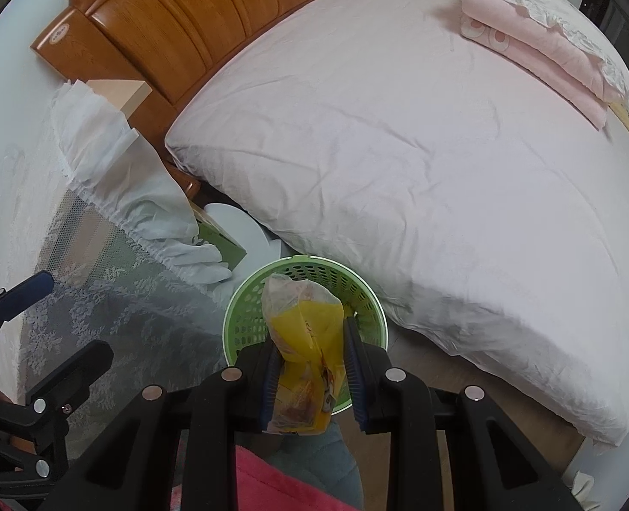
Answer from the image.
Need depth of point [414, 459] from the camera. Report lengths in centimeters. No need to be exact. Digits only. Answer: 4
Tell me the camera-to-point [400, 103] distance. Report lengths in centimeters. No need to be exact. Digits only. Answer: 51
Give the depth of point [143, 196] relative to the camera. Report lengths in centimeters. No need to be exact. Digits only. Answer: 25
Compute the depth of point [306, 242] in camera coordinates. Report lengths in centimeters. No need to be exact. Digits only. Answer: 51
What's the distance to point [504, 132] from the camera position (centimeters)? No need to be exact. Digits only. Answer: 46
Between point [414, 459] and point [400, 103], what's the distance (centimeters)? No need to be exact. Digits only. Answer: 63
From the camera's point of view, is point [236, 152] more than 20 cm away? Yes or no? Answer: Yes
